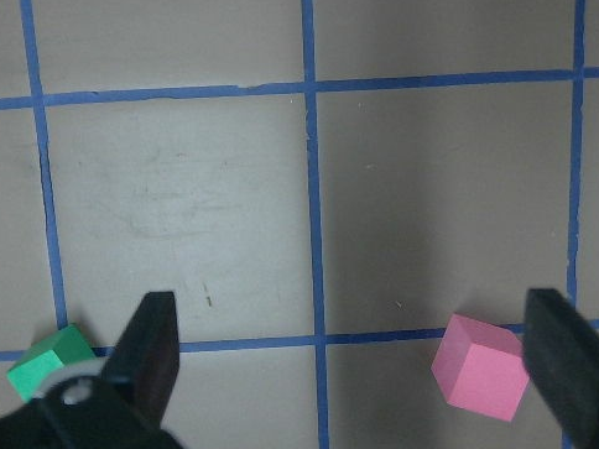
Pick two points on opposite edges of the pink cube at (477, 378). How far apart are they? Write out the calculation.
Physical size ≈ 7.9 cm
Edges: (468, 410), (494, 326)
Size in the image = √((494 - 468)² + (410 - 326)²) = 88 px
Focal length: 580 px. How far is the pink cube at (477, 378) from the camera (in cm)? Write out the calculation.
Distance from the camera = focal length × physical size / size in the image = 580 × 7.9 / 88 = 52.1 cm
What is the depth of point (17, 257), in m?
0.526
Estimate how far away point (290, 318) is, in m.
0.542
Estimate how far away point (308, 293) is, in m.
0.539
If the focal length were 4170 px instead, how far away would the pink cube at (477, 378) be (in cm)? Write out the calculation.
Distance from the camera = focal length × physical size / size in the image = 4170 × 7.9 / 88 = 374.4 cm
